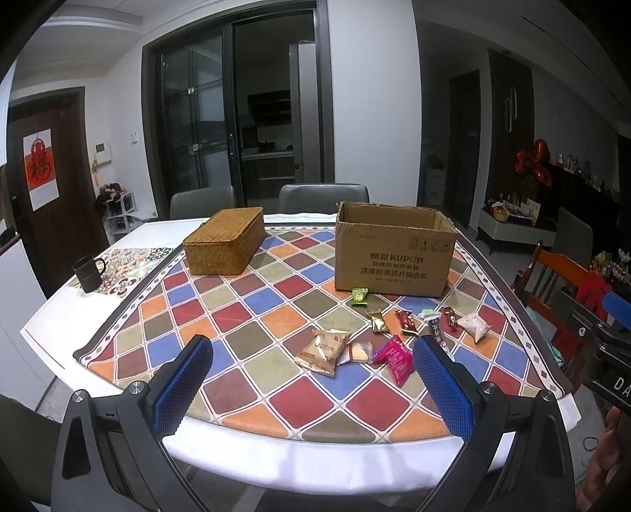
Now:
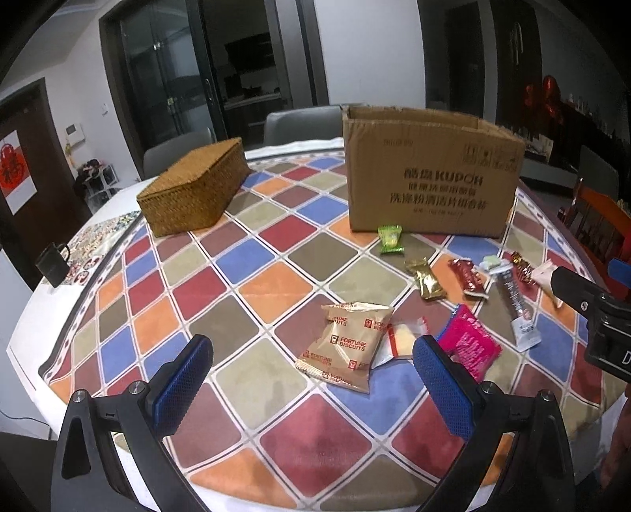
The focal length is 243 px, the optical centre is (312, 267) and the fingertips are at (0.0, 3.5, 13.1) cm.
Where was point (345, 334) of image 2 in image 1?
[323, 342]
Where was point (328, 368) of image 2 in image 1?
[312, 360]
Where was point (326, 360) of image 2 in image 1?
[311, 355]
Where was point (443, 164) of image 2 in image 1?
[395, 250]
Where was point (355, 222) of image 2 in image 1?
[338, 284]
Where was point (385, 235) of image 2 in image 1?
[356, 294]
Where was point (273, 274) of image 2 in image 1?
[283, 311]
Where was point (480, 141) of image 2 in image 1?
[421, 235]
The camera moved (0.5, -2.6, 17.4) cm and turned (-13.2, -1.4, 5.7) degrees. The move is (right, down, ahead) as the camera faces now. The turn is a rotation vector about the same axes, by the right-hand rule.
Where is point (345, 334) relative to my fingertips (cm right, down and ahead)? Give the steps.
Same point in image 1: (323, 342)
Lens distortion: small
With the camera's turn undone = (323, 342) rotated by (13.2, 1.4, -5.7) degrees = (333, 282)
Parallax in y = 282 - 334 = -52 px
Pixels from centre = 282 - 267 = 15 px
Depth = (focal length * move down - pixels from centre * move ahead) / parallax = (243 * (-2.6) - 15 * 17.4) / (-52) = (-631.8 - 261) / (-52) = -892.8 / (-52) = 17.2 cm
Right of the camera: about 2.4 cm
Down from the camera: about 4.9 cm
From the fingertips = (right, down, depth) - fingertips = (2.4, 4.9, 17.2) - (0.0, 3.5, 13.1) = (2.4, 1.4, 4.1) cm
Would closing now pinch that exact spot? no
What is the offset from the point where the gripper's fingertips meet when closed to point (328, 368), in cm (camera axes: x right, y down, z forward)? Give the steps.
Same point in image 1: (312, 360)
Lens distortion: small
With the camera's turn undone = (312, 360) rotated by (13.2, 1.4, -5.7) degrees = (324, 299)
Parallax in y = 299 - 368 = -69 px
Pixels from centre = 299 - 267 = 32 px
Depth = (focal length * move down - pixels from centre * move ahead) / parallax = (243 * (-2.6) - 32 * 17.4) / (-69) = (-631.8 - 556.8) / (-69) = -1188.6 / (-69) = 17.2 cm
Right of the camera: about 1.2 cm
Down from the camera: about 7.6 cm
From the fingertips = (right, down, depth) - fingertips = (1.2, 7.6, 17.2) - (0.0, 3.5, 13.1) = (1.2, 4.1, 4.1) cm
Would closing now pinch that exact spot? no
